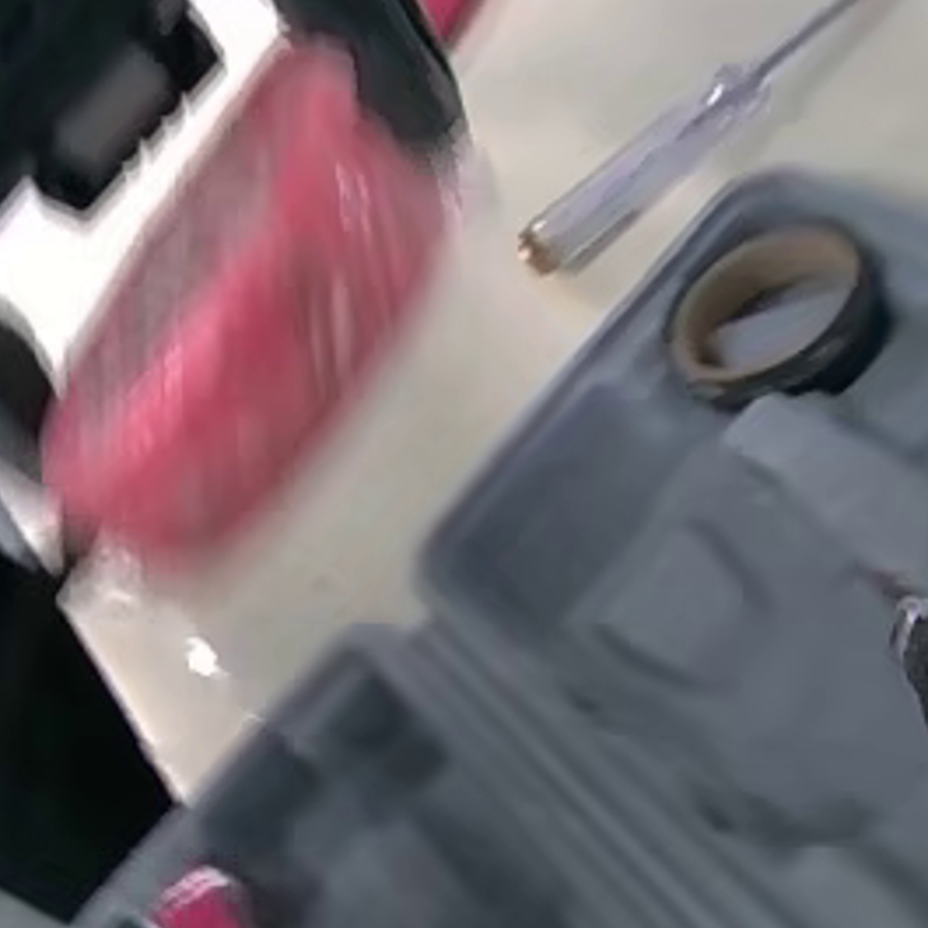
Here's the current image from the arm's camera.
farther from lens, the screwdriver at column 586, row 218 or the black tape roll at column 810, row 253 - The screwdriver
the black tape roll at column 810, row 253 width across - 1.7 inches
distance from the screwdriver at column 586, row 218 to the black tape roll at column 810, row 253 - 2.9 inches
